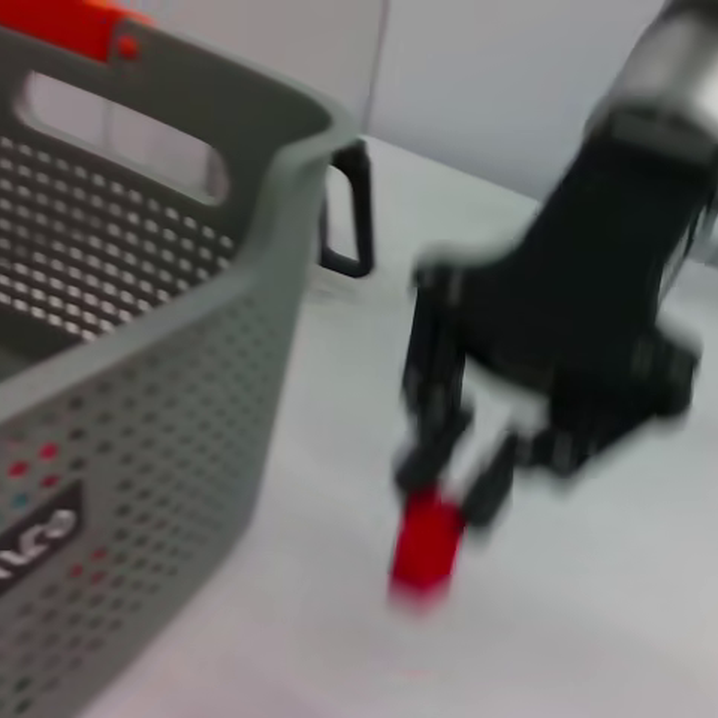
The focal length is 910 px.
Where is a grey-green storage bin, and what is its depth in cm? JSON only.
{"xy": [144, 298], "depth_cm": 42.7}
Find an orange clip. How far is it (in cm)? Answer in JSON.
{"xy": [78, 26], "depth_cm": 38.7}
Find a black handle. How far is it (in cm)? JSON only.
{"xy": [356, 163], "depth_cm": 57.9}
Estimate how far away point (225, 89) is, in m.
0.369
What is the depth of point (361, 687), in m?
0.360
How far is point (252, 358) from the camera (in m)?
0.331
